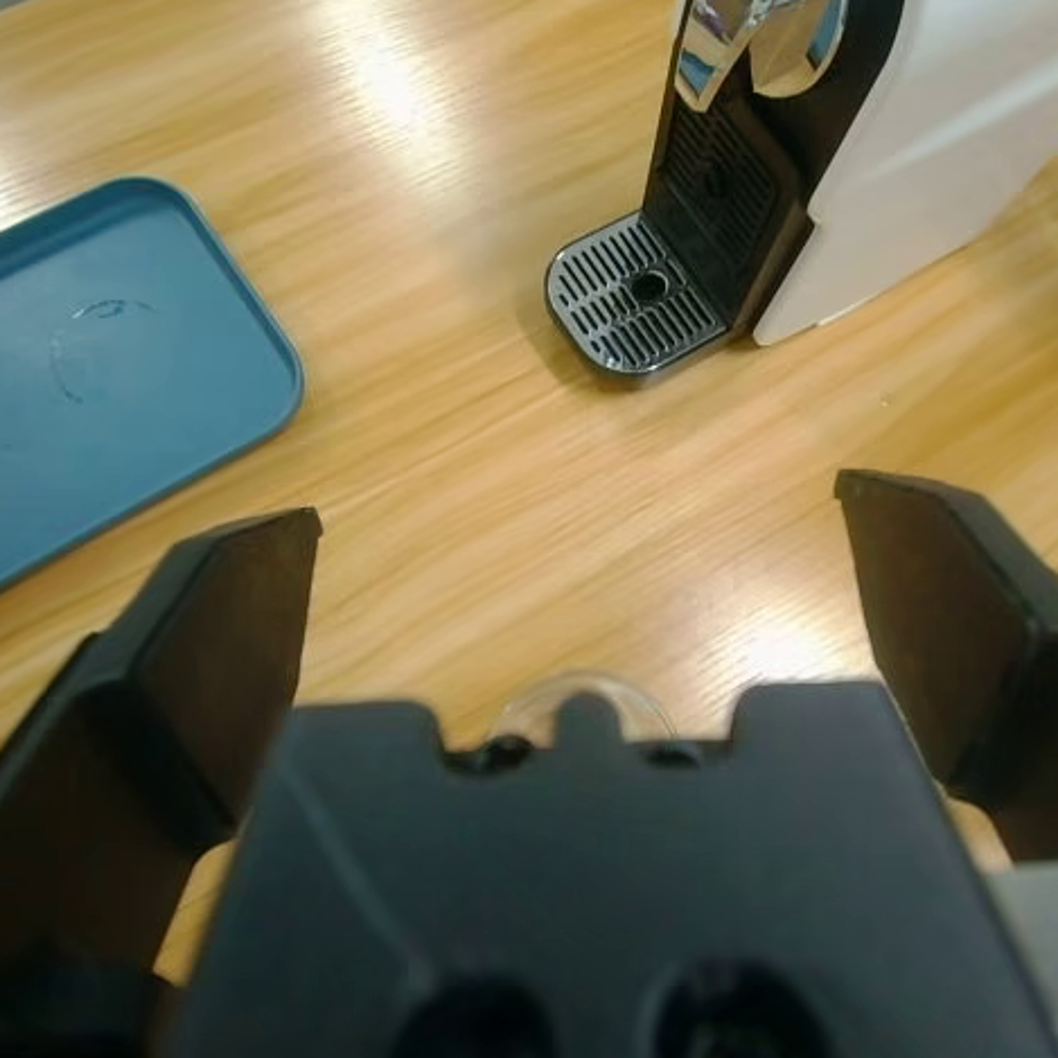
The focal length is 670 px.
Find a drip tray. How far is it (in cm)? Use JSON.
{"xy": [626, 301], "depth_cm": 35.0}
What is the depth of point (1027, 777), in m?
0.080
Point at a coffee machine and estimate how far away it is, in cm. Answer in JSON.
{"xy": [856, 120], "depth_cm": 22.7}
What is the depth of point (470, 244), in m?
0.377
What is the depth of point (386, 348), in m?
0.357
